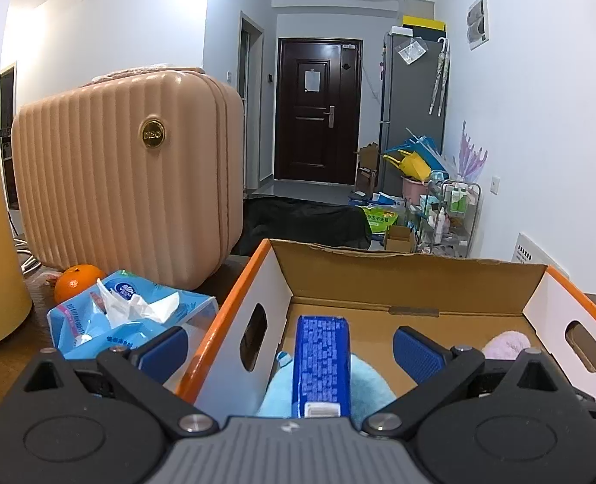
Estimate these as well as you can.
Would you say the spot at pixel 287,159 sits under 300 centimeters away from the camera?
No
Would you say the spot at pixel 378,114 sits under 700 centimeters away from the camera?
Yes
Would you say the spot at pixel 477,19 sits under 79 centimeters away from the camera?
No
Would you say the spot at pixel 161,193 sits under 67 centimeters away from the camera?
Yes
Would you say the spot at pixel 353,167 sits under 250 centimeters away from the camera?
No
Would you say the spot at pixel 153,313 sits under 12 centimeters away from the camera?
No
